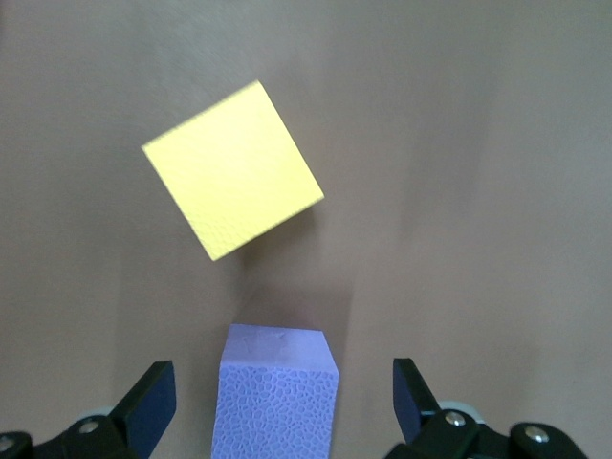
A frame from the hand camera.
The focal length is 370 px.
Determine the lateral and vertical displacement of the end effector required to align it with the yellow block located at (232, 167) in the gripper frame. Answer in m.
0.025 left, 0.088 up
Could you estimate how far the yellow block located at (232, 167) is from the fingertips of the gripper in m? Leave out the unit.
0.094
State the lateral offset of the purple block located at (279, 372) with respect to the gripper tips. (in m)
0.003 left
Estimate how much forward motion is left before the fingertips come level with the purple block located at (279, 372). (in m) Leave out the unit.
0.014
